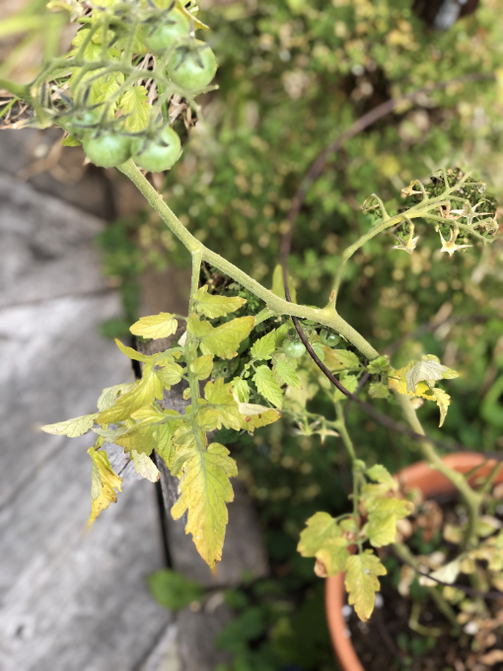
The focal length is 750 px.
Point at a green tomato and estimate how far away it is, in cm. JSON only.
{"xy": [192, 66], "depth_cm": 32.0}
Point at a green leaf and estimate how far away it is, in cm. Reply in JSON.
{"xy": [206, 499], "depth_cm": 36.7}
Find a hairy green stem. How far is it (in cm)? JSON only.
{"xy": [239, 273], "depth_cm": 37.8}
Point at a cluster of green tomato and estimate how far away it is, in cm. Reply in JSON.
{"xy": [159, 138], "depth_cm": 31.9}
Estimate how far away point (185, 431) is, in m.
0.371
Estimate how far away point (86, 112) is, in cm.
32.2
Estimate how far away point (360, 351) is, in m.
0.432
